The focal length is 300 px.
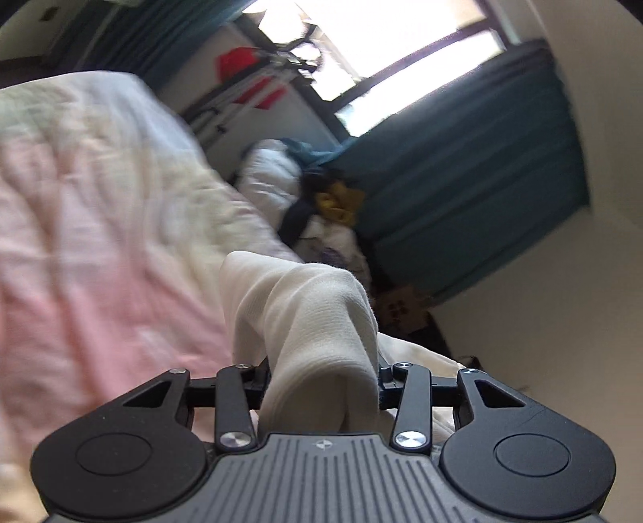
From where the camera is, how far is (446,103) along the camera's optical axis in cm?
132.9

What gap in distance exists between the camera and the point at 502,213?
1.80m

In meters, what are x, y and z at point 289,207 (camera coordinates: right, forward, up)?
(-0.142, 1.175, 0.289)

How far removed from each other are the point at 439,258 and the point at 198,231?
6.041 feet

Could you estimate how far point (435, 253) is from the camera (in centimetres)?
196.8

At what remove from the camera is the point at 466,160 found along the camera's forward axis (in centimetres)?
156.3

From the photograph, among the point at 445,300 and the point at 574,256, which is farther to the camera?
the point at 445,300

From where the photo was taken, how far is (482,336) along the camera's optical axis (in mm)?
1799

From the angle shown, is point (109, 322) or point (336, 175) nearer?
point (109, 322)

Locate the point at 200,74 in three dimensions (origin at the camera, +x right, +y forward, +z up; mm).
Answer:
(-649, 1199, 1070)

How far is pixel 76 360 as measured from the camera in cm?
17.8

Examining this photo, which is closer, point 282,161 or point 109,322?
point 109,322

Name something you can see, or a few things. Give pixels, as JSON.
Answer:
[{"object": "white sock", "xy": [309, 322]}]

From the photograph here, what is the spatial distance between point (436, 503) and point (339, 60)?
1.89m

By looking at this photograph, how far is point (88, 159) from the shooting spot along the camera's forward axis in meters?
0.27

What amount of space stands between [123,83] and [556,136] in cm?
233.2

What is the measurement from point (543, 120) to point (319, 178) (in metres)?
1.58

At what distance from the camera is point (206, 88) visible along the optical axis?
1247mm
